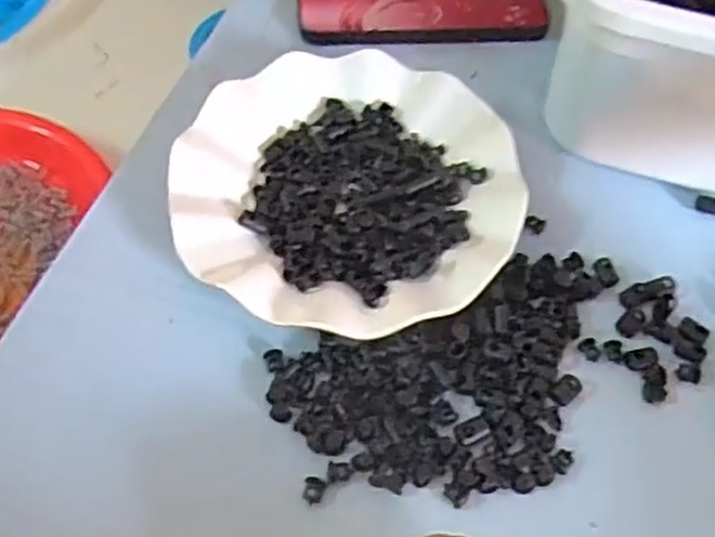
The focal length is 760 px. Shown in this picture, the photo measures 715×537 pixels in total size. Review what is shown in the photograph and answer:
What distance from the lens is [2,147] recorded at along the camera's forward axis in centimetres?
51.6

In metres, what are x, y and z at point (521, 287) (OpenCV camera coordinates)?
(0.084, 0.010, 0.388)

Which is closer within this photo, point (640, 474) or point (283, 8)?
point (640, 474)

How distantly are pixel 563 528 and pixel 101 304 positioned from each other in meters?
0.242

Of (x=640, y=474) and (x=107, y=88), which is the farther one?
(x=107, y=88)

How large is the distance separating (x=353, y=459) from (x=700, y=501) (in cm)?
15.7

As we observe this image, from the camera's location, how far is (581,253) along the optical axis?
0.409 metres

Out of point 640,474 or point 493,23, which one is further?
point 493,23

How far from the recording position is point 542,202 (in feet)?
1.409

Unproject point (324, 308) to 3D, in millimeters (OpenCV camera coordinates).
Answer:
(-16, 19, 369)

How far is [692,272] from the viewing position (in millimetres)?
406

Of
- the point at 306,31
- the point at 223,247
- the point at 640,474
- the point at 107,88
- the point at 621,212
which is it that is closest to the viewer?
the point at 640,474

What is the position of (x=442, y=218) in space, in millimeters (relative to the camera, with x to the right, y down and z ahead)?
(45, -27, 402)

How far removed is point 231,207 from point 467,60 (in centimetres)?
18.5

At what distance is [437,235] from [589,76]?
11.7 centimetres

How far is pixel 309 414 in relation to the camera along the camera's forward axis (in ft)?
1.161

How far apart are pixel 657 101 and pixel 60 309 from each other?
0.320 meters

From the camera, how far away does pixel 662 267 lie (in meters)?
0.406

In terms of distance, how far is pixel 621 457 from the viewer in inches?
13.85

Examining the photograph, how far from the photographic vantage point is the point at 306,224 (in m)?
0.400

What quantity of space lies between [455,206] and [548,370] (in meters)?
0.101

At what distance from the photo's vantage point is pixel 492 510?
1.109 feet

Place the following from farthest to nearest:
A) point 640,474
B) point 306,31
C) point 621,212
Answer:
point 306,31 → point 621,212 → point 640,474
